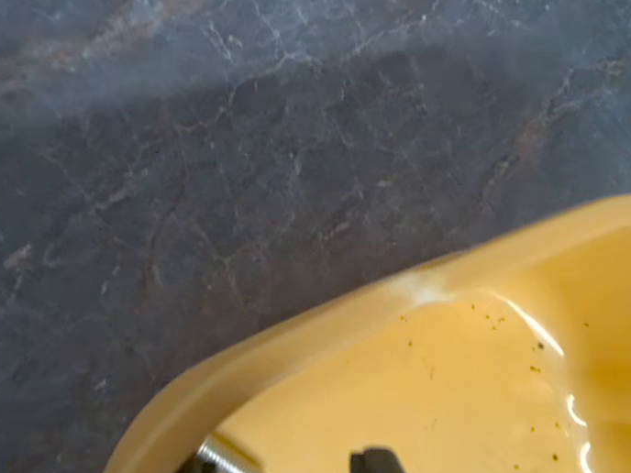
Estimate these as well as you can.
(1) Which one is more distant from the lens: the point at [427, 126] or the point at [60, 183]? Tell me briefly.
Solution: The point at [427, 126] is the more distant one.
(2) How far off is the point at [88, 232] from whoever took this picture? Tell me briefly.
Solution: Somewhere near 14.5 centimeters.
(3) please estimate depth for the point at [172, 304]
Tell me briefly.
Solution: That's 15.2 centimeters.
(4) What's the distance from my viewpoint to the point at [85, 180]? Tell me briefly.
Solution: The point at [85, 180] sits about 14.5 centimeters away.
